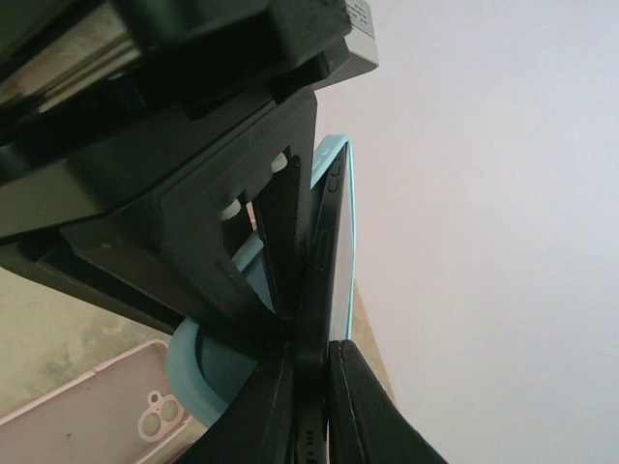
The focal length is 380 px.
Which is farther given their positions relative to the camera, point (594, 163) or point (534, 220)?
point (534, 220)

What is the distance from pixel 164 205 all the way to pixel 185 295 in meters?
0.020

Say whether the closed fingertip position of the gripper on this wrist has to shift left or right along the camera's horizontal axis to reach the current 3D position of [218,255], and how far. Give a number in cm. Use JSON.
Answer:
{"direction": "left", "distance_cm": 1.8}

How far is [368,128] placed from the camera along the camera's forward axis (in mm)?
562

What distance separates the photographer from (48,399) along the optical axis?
0.242m

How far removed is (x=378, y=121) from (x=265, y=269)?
485 mm

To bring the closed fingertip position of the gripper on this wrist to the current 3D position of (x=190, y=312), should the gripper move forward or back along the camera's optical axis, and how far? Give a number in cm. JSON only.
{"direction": "back", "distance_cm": 1.7}

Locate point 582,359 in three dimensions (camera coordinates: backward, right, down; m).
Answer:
(-0.449, 0.327, 0.155)

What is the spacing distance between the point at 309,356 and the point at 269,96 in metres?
0.057

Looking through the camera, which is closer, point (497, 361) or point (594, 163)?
point (594, 163)

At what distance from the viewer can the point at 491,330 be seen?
19.80 inches

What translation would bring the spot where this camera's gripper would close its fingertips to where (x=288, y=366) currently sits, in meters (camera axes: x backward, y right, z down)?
(0.015, -0.005, -0.004)

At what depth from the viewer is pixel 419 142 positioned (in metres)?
0.524

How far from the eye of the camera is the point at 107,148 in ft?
0.167

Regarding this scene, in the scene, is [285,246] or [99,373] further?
[99,373]

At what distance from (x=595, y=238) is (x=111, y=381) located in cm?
50.5

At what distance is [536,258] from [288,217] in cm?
45.9

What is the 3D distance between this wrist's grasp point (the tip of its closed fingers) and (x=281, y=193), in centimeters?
4.4

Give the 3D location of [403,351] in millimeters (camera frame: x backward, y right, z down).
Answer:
(-576, 144, 185)

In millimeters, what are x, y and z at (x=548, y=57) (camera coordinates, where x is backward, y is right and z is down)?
(-429, 274, -198)

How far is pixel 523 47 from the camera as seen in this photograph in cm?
44.1

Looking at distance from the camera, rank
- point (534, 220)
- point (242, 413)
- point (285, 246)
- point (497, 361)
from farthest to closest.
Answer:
point (497, 361), point (534, 220), point (285, 246), point (242, 413)

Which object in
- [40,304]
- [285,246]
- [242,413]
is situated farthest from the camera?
[40,304]

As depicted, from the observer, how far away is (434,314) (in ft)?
1.779

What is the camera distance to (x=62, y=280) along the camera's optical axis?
0.080 meters

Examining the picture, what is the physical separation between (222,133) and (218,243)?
0.020 m

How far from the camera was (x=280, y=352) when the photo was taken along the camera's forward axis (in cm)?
8.4
